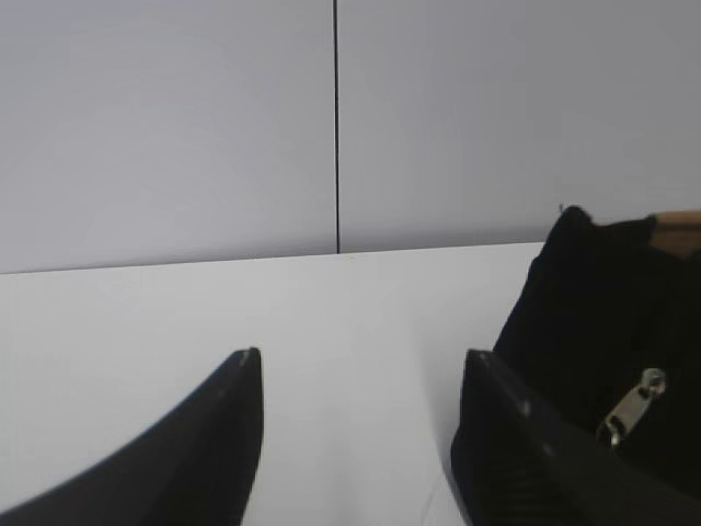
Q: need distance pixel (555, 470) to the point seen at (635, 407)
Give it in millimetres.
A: 143 millimetres
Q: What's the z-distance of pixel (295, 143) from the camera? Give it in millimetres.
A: 476 millimetres
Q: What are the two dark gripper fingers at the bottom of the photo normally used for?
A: Gripping and picking up objects
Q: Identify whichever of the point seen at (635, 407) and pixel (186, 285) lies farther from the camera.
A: Pixel (186, 285)
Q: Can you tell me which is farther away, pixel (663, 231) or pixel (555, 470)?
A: Pixel (663, 231)
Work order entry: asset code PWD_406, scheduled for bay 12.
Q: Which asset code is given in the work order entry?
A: The asset code is PWD_406.
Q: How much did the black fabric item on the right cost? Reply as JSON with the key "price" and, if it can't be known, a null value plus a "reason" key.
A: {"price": null, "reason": "The photo does not show what the item cost."}
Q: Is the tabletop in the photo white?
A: Yes, it is.
